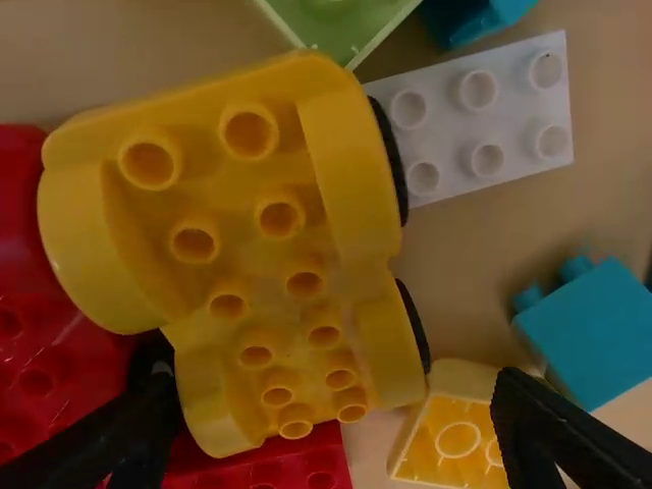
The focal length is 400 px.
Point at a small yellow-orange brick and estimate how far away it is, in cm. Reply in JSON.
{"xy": [448, 439], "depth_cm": 11.3}
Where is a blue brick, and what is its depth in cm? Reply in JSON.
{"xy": [591, 331], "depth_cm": 10.7}
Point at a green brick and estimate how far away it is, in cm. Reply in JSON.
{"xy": [336, 19], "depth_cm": 7.8}
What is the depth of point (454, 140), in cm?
9.8
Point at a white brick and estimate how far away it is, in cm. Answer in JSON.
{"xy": [484, 116], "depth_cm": 9.6}
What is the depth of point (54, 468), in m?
0.06
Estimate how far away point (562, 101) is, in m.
0.10
